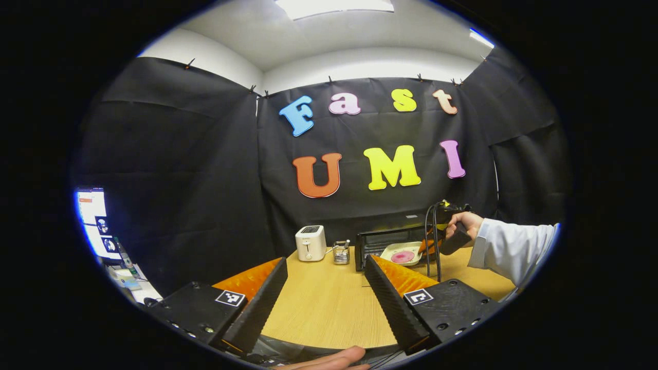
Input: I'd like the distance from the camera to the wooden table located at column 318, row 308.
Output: I'd estimate 34 centimeters.
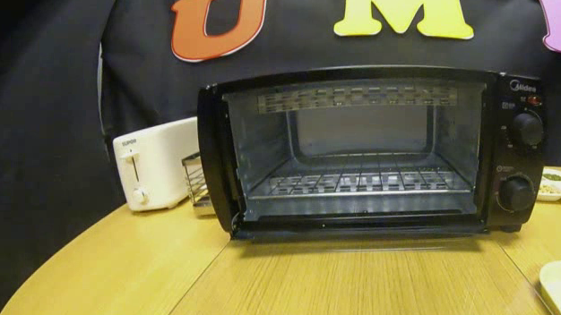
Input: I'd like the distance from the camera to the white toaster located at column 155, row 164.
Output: I'd estimate 44 centimeters.
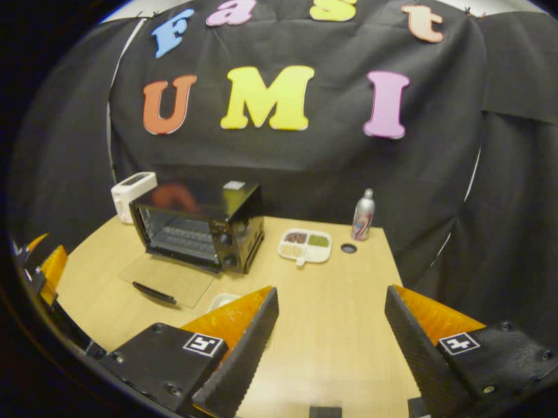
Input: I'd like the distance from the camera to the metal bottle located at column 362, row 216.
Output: I'd estimate 71 centimeters.
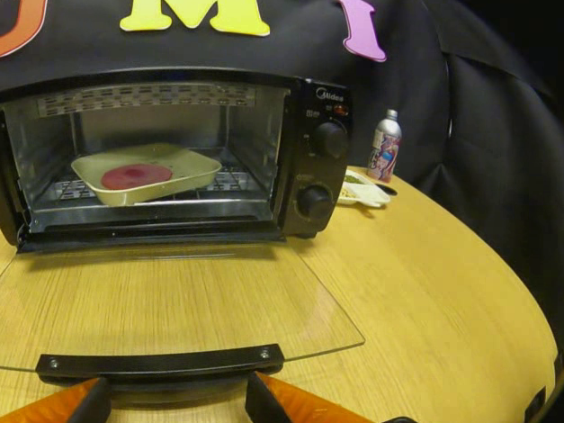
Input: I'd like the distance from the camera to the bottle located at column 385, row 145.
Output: I'd estimate 55 centimeters.
